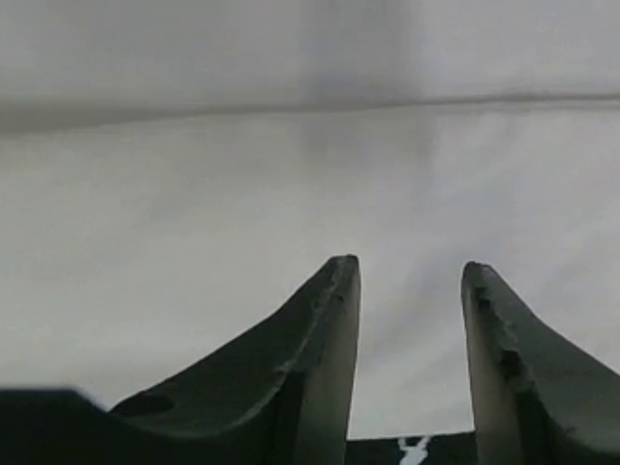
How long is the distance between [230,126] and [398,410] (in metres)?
0.117

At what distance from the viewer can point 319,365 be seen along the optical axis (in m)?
0.106

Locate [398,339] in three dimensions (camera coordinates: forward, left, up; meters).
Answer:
(0.223, -0.028, -0.033)

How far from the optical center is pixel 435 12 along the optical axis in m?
0.158

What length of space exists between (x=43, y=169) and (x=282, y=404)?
124 millimetres

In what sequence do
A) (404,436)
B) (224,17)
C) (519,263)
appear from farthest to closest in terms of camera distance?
(404,436) > (519,263) > (224,17)

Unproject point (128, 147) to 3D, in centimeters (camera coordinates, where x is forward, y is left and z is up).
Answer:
(18.2, 4.3, 2.1)

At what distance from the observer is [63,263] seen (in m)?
0.206

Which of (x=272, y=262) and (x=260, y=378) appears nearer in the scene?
(x=260, y=378)

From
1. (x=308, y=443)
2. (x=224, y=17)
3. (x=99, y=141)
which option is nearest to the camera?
(x=308, y=443)

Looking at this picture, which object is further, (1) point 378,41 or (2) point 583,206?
(2) point 583,206

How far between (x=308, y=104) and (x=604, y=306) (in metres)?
0.113

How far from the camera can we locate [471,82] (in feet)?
0.554

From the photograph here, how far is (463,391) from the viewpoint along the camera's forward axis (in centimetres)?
23.7

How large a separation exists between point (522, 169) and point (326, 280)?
8.0 centimetres

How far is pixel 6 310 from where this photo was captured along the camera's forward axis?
21.6 centimetres

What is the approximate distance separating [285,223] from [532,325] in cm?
10.3

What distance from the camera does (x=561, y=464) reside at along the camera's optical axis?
0.199 feet

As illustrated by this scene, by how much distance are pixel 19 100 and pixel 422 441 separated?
167 mm

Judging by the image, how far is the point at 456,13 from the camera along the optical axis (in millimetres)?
158

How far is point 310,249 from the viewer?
20.2 cm

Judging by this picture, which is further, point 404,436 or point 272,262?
point 404,436

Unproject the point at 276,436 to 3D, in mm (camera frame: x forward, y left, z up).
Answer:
(82, 3, -22)
